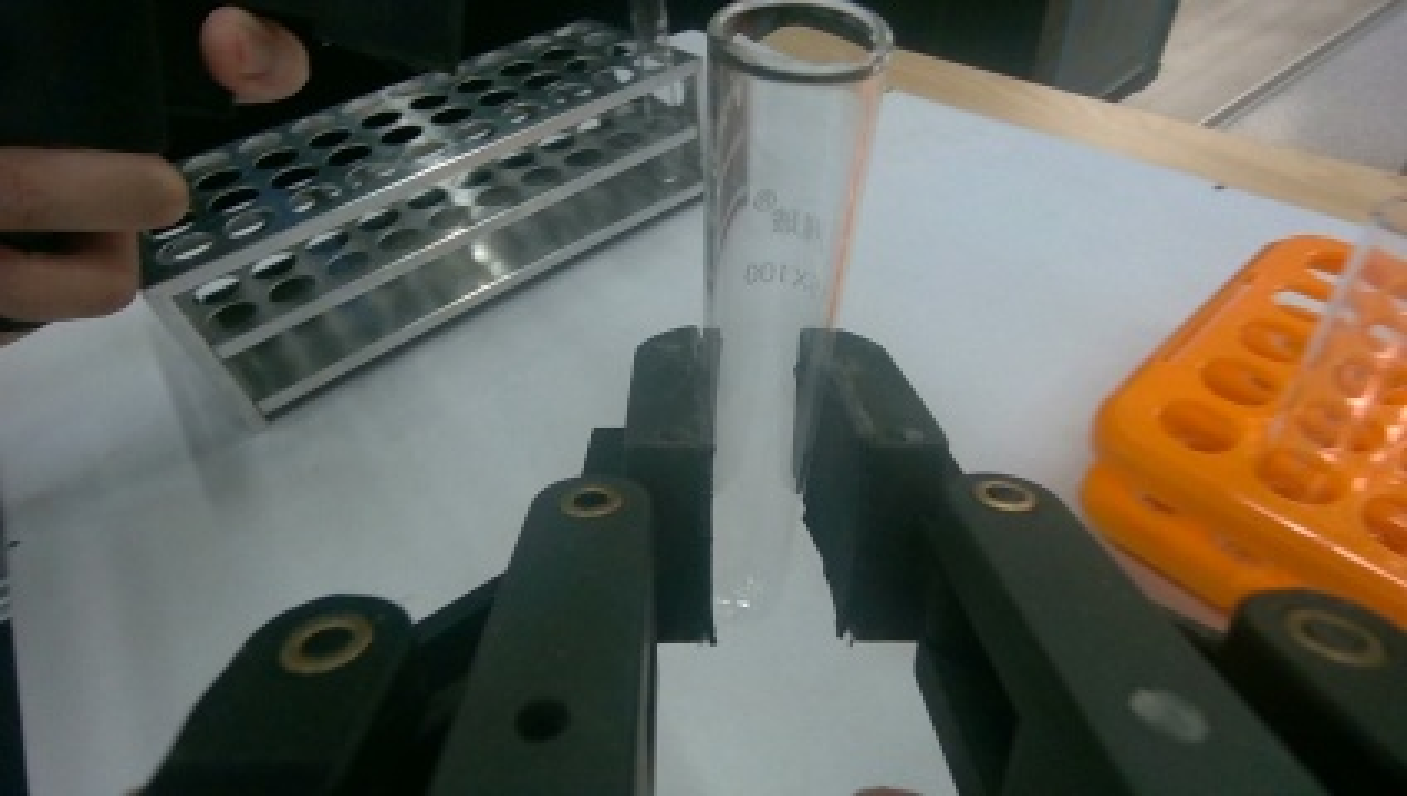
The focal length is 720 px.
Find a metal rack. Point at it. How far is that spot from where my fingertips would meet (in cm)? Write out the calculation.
Where the fingertips would meet: at (759, 439), depth ≈ 11.2 cm
Metal rack: at (360, 184), depth ≈ 28.1 cm
Forward = object depth - fingertip depth = 28.1 - 11.2 = 16.9 cm
Right of the fingertips ≈ -14.3 cm
Down from the fingertips ≈ -9.0 cm
Distance = √(forward² + right² + down²) = √(16.9² + (-14.3)² + (-9.0)²) = 23.9 cm
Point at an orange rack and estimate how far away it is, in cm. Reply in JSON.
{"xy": [1249, 509], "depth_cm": 16.9}
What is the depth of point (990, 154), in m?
0.389
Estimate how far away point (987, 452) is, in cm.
24.6
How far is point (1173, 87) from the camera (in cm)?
191.0
